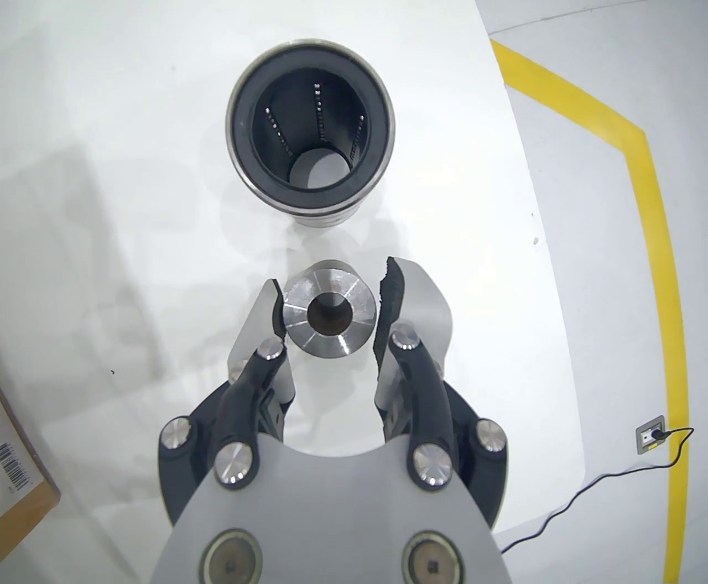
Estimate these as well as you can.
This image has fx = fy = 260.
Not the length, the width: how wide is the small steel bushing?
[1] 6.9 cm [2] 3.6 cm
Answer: [2] 3.6 cm
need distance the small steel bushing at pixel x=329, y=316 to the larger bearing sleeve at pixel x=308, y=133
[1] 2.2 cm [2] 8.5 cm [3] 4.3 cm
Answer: [2] 8.5 cm
